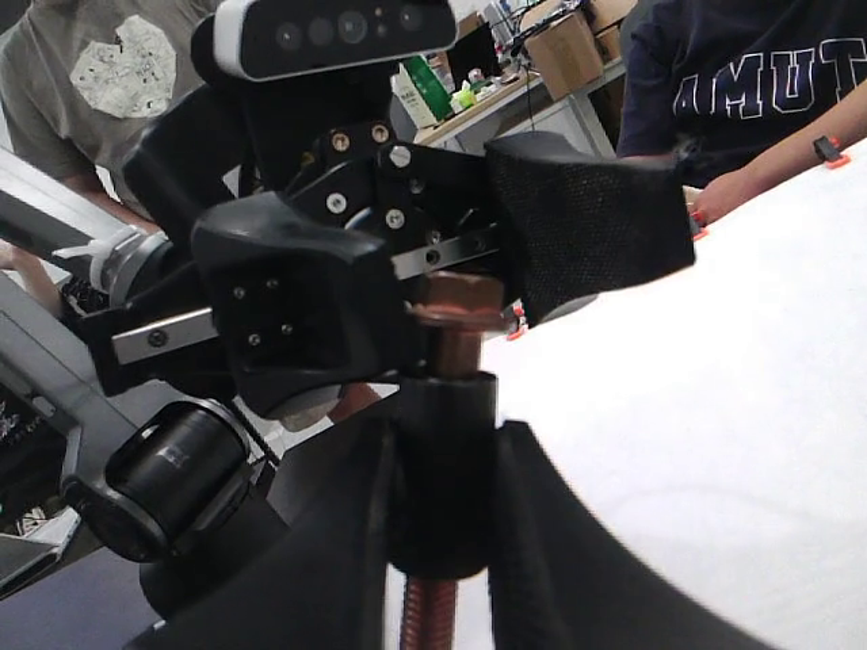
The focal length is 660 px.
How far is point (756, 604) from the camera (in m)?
0.299
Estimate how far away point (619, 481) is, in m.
0.415
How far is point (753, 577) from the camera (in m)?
0.311
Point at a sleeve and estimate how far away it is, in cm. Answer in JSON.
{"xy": [648, 132], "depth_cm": 107.8}
